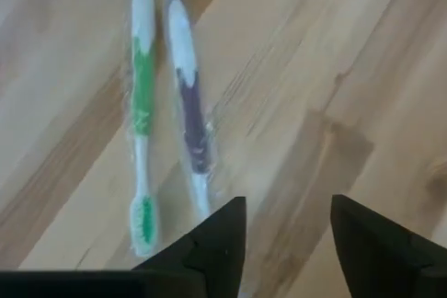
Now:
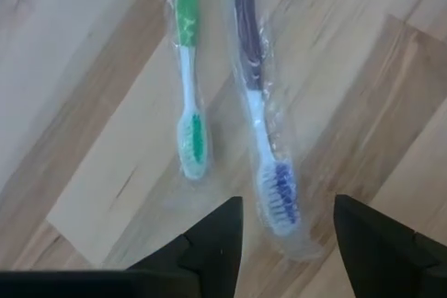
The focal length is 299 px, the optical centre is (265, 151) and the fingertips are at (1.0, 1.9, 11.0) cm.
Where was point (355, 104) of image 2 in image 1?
[285, 183]
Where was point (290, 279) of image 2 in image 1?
out of view
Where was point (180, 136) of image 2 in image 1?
[132, 218]
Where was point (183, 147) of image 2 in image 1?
[134, 228]
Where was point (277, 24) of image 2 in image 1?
[219, 115]
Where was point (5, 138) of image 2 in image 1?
out of view
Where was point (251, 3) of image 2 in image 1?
[195, 100]
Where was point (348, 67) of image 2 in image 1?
[278, 152]
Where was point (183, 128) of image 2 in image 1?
[134, 210]
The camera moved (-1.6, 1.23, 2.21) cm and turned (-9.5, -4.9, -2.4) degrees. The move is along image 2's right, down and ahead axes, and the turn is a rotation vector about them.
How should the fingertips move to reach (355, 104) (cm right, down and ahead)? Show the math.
Match in image 1: (285, 183)
Lens distortion: small
Corrected for the turn = (285, 183) rotated by (9.5, 4.9, 2.4) degrees = (310, 135)
Disparity in x = 310 − 355 = -45 px
Pixels from centre = 310 − 265 = 45 px
Depth = (focal length × move right − pixels from centre × move ahead) / disparity = (299 × (-1.6) − 45 × 2.21) / (-45) = (-478.4 − 99.45) / (-45) = -577.85 / (-45) = 12.8 cm
Right of the camera = (x − centre x) × depth / focal length = (355 − 265) × 12.8 / 299 = 3.9 cm
Down from the camera = (y − centre y) × depth / focal length = (104 − 151) × 12.8 / 299 = -2.0 cm
Offset = (right, down, depth) − fingertips = (3.9, -2.0, 12.8) − (1.0, 1.9, 11.0) = (2.9, -3.9, 1.8) cm
Would closing now pinch that exact spot? no
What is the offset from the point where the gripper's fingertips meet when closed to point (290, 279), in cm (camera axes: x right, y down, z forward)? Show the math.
Match in image 1: out of view, so can't triangulate
Depth by eye ≈ 12.9 cm
Right of the camera = (x − centre x) × depth / focal length = (290 − 265) × 12.9 / 299 = 1.1 cm
Down from the camera = (y − centre y) × depth / focal length = (279 − 151) × 12.9 / 299 = 5.5 cm
Offset = (right, down, depth) − fingertips = (1.1, 5.5, 12.9) − (1.0, 1.9, 11.0) = (0.1, 3.6, 1.9) cm
Would closing now pinch that exact spot? no
